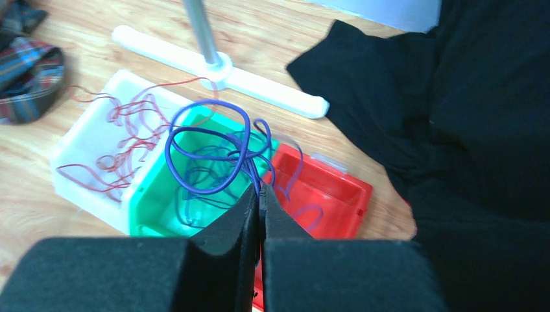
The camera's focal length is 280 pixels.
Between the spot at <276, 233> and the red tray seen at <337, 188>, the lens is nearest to the spot at <276, 233>.
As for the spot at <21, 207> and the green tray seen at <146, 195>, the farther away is the spot at <21, 207>.
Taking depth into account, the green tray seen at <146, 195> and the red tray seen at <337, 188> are 23 cm apart.
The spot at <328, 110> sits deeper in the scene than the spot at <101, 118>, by 6 cm.
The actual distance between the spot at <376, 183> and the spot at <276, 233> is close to 35 cm.
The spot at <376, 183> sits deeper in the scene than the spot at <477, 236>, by 24 cm.
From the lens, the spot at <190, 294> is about 4 cm away.
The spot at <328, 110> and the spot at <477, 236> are 29 cm apart.
